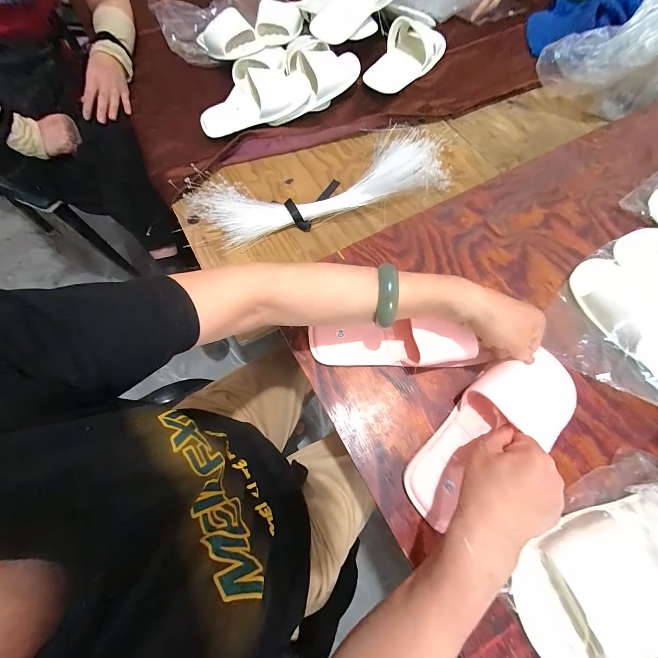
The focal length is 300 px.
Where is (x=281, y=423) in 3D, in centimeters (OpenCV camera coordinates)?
(-8.7, 17.2, 54.1)

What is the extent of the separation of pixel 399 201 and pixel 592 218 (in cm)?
29.4

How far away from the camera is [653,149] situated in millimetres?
518

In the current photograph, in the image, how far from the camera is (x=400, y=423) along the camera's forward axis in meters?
0.34

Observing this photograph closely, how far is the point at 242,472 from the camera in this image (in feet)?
1.01

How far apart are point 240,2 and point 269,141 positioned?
582mm

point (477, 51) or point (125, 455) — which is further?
point (477, 51)

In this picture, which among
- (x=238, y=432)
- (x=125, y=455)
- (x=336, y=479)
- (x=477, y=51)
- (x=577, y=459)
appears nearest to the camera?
(x=125, y=455)

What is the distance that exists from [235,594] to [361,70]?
0.87m

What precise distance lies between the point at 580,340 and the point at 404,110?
0.56 metres

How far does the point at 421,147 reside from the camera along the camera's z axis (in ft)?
1.80

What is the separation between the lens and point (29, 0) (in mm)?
598

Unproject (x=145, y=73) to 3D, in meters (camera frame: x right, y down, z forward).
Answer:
(-0.413, -0.576, 0.667)

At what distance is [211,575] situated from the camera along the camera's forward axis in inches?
7.96

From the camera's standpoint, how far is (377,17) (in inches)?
26.06

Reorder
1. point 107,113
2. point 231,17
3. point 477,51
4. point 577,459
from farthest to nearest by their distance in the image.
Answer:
point 477,51
point 231,17
point 107,113
point 577,459

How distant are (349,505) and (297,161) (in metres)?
0.61

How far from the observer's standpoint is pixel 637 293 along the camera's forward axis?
1.268 feet

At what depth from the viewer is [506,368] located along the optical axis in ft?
1.06

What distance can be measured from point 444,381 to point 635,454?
209mm

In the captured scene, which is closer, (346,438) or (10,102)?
(346,438)

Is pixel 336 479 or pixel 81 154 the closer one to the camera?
pixel 336 479

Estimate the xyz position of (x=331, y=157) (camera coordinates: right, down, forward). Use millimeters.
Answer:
(6, -341, 588)
